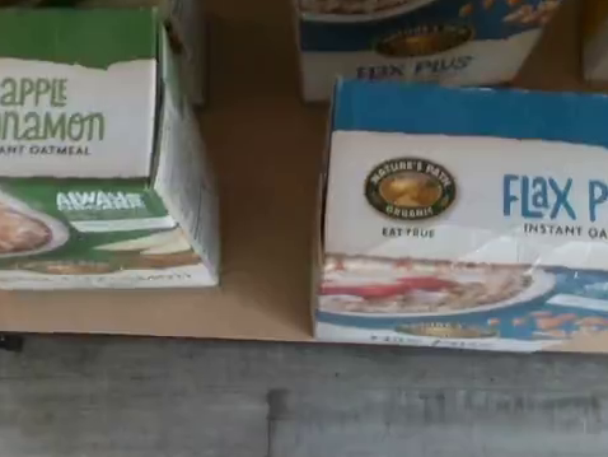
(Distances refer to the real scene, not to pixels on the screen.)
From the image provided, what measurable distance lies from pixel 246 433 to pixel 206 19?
267 mm

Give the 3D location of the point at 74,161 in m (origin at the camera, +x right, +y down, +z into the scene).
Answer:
(-0.075, -0.022, 0.251)

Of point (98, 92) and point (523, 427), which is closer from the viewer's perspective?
point (98, 92)

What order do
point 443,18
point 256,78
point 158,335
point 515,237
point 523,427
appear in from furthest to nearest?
point 523,427 > point 256,78 > point 158,335 > point 443,18 > point 515,237

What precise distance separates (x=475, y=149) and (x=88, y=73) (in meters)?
0.13

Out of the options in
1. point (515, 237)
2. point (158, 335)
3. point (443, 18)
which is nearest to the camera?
point (515, 237)

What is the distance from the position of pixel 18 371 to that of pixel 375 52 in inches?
12.58

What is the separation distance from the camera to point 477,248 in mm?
243

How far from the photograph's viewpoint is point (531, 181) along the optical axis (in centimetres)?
24.8

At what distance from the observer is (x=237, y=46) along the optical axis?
48.0 cm

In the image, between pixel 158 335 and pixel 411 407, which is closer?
pixel 158 335

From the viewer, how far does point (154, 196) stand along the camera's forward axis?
0.849ft

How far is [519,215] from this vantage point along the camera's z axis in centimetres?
24.5

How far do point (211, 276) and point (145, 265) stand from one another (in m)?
0.06

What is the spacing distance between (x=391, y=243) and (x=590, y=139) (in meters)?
0.07

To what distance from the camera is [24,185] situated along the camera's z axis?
25.0 centimetres

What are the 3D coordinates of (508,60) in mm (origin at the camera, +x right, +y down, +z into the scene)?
(112, -92, 433)

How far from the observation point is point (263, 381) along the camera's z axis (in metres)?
0.51

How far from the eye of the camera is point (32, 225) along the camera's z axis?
286 mm

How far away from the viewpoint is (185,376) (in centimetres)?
51.4

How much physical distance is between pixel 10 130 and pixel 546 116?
6.91 inches

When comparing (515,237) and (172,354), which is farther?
(172,354)

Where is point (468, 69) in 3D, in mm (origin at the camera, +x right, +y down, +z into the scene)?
(92, -88, 438)
